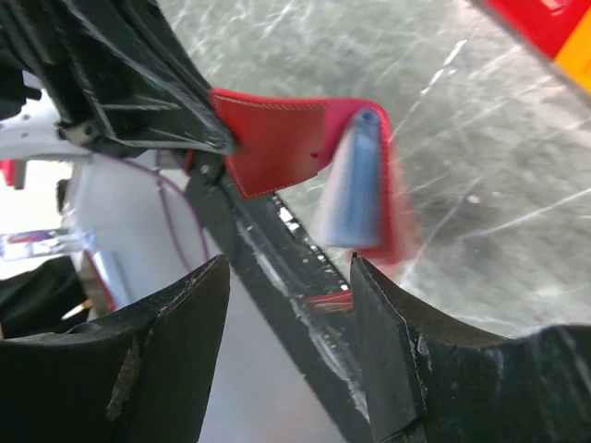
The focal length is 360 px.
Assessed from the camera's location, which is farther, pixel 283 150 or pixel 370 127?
pixel 283 150

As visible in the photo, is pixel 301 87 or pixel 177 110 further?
pixel 301 87

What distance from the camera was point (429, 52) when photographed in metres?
0.279

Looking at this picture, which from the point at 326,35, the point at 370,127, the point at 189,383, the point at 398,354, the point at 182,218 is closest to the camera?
the point at 398,354

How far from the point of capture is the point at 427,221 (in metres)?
0.291

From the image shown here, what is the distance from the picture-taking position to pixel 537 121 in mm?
237

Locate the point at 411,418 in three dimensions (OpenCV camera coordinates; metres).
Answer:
(0.021, 0.037, 0.068)

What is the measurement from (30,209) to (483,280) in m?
2.785

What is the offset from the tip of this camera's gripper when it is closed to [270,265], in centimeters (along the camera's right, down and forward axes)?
(-3.1, 3.3, 26.2)

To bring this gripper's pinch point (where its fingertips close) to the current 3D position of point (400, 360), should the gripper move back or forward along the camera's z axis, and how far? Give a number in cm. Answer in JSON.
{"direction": "back", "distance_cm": 7.6}

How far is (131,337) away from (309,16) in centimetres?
36.2

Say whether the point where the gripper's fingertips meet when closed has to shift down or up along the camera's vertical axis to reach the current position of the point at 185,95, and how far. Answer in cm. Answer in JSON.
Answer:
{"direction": "up", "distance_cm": 8.2}

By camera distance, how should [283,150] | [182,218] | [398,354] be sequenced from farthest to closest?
[182,218]
[283,150]
[398,354]

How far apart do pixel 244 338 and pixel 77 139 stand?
1.038ft

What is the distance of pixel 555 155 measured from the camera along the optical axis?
232 millimetres

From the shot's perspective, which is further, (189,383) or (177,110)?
(177,110)

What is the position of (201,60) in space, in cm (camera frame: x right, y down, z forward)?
(-13.2, -20.9, 47.3)

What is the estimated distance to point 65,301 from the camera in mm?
1236

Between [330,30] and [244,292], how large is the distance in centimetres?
30.2

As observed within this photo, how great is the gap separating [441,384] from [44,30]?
0.221 meters

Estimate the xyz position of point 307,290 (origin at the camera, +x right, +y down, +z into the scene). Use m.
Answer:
(0.005, 0.074, 0.379)

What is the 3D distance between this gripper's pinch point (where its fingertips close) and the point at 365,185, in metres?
0.054

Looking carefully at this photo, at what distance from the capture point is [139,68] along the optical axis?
17.9 centimetres

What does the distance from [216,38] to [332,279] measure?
329mm

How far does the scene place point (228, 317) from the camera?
1.542ft

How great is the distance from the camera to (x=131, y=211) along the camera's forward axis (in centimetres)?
63.4

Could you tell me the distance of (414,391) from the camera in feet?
0.210
